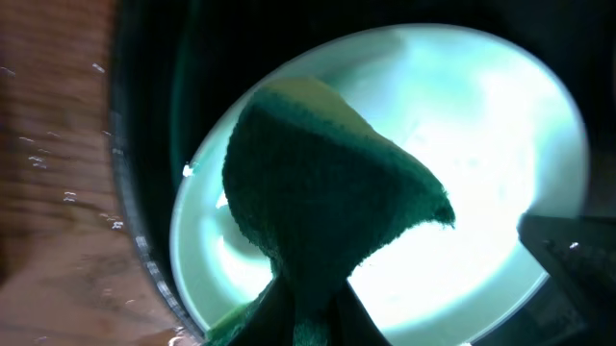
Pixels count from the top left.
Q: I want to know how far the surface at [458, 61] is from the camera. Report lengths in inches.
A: 5.1
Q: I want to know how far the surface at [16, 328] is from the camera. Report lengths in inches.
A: 6.3
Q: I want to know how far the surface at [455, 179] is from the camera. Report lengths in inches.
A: 6.2
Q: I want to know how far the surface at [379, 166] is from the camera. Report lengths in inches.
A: 3.0
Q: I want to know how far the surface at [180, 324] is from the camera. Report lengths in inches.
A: 6.9
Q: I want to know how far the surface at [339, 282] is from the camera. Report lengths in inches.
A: 3.1
